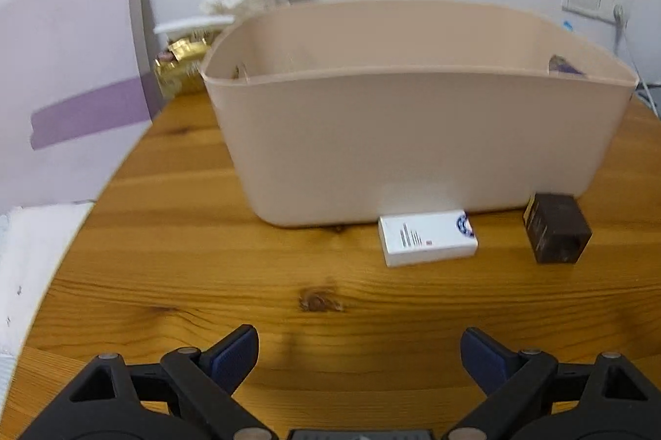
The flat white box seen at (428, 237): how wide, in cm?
3.3 centimetres
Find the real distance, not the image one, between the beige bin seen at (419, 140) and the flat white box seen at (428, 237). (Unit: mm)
64 millimetres
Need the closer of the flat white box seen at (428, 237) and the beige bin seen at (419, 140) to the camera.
the beige bin
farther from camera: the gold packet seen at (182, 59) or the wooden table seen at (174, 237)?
the gold packet
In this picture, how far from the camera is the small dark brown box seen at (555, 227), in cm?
20.9 centimetres
